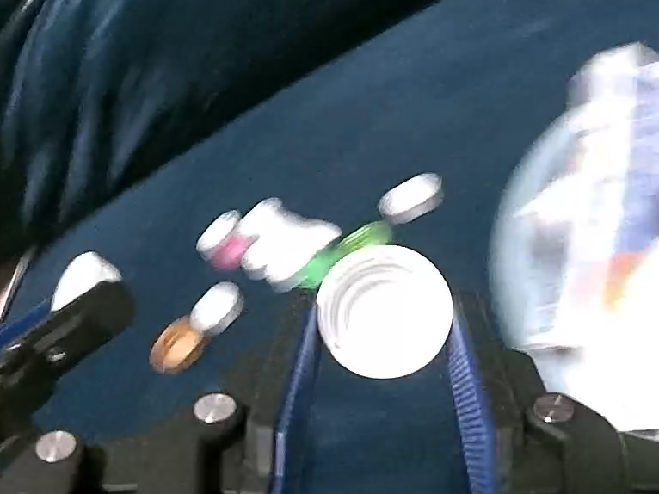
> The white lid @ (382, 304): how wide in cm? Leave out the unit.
3.0
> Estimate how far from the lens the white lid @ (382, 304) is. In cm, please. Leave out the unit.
11.8
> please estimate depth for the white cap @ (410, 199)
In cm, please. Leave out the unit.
36.2
